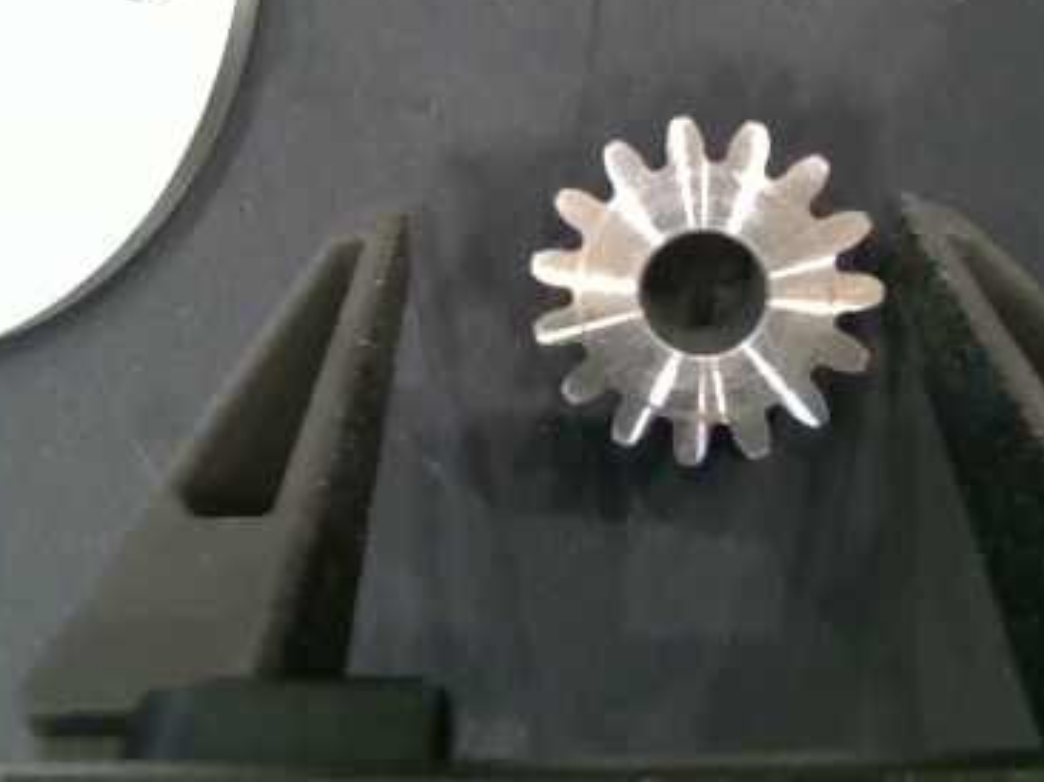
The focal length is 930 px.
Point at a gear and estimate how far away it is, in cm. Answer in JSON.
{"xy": [703, 278], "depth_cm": 12.3}
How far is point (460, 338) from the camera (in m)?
0.140
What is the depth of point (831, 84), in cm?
13.0
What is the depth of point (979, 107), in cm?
12.8
